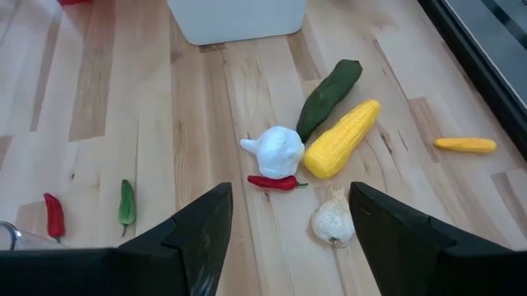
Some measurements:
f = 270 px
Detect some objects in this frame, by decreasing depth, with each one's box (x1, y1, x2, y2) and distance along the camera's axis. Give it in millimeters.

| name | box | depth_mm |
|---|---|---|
| white plastic container | [167, 0, 305, 45] | 362 |
| green cucumber | [296, 59, 362, 143] | 322 |
| yellow corn cob | [434, 137, 497, 153] | 306 |
| red chili pepper | [247, 176, 308, 191] | 291 |
| green chili pepper | [119, 179, 136, 237] | 284 |
| yellow corn cob | [303, 99, 380, 178] | 281 |
| red chili pepper | [44, 193, 65, 243] | 279 |
| white garlic plush toy | [240, 126, 305, 179] | 266 |
| garlic bulb | [311, 187, 355, 247] | 248 |

